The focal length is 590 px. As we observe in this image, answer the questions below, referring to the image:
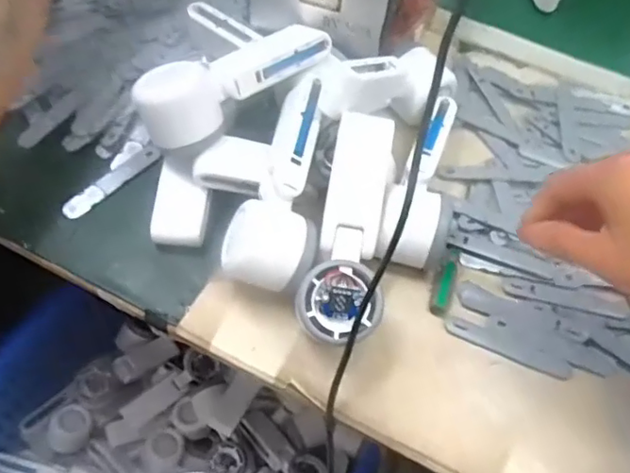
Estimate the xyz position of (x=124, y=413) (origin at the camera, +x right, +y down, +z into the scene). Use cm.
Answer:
(-27.4, 25.4, 85.5)

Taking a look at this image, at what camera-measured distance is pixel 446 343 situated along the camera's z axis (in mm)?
434

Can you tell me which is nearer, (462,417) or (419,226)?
(462,417)

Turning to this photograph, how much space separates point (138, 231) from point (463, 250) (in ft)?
0.860

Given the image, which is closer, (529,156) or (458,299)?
(458,299)

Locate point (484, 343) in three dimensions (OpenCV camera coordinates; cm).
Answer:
(12.5, 7.9, 43.4)

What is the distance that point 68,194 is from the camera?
48.3cm

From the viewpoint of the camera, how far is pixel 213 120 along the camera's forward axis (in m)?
0.457

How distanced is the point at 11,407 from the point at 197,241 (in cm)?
49.6

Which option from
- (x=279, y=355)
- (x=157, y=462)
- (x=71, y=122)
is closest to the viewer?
(x=279, y=355)

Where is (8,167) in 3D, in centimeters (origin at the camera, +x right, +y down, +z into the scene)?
(-25.2, -5.6, 49.1)

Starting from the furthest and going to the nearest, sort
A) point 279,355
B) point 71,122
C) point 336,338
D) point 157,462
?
point 157,462
point 71,122
point 279,355
point 336,338

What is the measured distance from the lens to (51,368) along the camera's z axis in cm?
83.2

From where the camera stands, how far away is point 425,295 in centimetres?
45.2

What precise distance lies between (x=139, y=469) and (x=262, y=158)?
59.6cm

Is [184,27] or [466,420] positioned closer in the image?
[466,420]

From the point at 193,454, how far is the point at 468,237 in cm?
59.8

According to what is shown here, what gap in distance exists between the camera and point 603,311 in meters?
0.439

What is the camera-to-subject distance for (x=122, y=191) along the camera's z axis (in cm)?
49.3

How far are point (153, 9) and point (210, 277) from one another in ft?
0.919

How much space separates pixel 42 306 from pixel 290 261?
0.588 m

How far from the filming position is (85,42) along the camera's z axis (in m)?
0.542

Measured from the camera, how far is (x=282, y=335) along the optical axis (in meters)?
0.441
